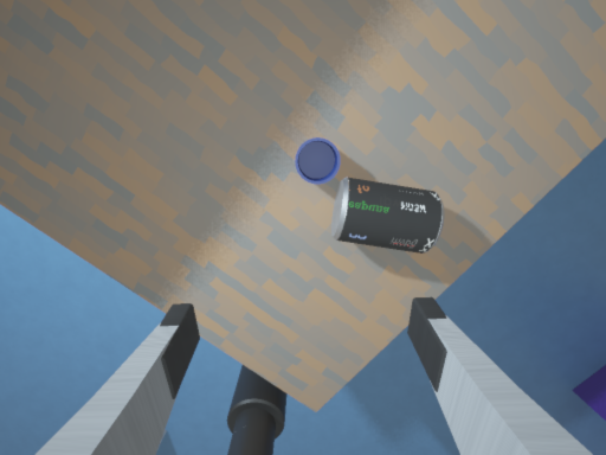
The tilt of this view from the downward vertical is 16°.
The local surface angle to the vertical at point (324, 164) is 89°.
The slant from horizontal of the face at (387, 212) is 16°.
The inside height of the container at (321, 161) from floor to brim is 2.9 centimeters.
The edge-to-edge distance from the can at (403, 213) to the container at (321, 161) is 1.0 centimeters.
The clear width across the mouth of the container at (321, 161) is 4.5 centimeters.
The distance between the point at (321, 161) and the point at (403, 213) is 11.7 centimeters.
